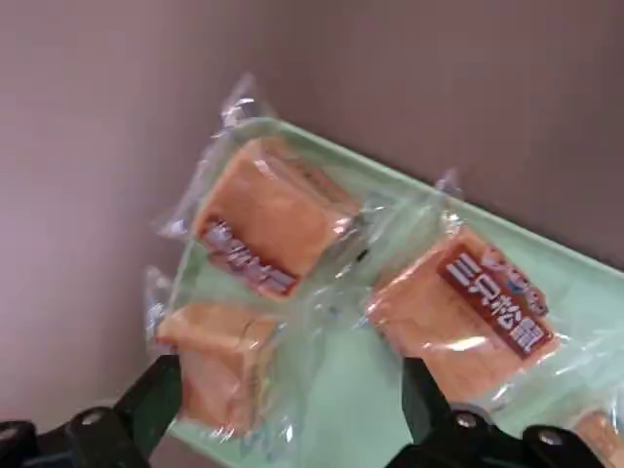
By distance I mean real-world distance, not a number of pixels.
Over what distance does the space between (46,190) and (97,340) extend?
0.433ft

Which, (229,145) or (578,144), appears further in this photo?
(229,145)

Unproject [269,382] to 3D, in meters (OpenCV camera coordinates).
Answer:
(-0.032, 0.105, 0.275)

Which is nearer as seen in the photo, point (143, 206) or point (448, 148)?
point (448, 148)

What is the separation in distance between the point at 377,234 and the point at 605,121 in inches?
5.31

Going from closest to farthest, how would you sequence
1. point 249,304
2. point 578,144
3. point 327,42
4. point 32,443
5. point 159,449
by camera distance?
point 32,443 → point 578,144 → point 327,42 → point 249,304 → point 159,449

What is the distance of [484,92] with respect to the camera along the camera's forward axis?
0.21 meters

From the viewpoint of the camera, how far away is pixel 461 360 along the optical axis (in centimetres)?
20.6

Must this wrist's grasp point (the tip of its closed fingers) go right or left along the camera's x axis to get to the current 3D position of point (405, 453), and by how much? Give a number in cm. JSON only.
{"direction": "right", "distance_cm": 2.7}

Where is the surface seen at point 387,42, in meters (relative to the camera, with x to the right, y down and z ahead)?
(0.043, -0.115, 0.218)

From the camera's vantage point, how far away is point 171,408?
132 millimetres

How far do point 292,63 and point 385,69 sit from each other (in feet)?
0.19

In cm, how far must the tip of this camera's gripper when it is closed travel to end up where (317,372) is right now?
12.3

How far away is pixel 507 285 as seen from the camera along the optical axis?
19.4cm

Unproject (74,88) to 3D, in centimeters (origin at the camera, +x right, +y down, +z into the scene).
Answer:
(-17.8, -11.3, 28.0)

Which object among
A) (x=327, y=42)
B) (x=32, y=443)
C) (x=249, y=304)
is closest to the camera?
(x=32, y=443)

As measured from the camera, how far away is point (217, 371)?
24.0 centimetres

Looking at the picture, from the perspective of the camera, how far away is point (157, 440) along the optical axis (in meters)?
0.12

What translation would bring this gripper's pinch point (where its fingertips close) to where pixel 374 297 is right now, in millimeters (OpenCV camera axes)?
(44, -16, 68)

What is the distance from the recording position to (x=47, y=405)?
13.88 inches

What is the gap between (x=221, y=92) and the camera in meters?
0.25

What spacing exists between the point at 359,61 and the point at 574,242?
0.532 feet

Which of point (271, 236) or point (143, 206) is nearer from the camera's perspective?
point (271, 236)

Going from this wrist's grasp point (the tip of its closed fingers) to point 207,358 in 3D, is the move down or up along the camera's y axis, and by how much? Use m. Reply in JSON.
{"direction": "down", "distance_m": 0.025}

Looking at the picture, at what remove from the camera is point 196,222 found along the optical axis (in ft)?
0.72

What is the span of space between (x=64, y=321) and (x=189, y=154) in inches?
7.69

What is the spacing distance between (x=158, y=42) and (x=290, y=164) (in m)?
0.14
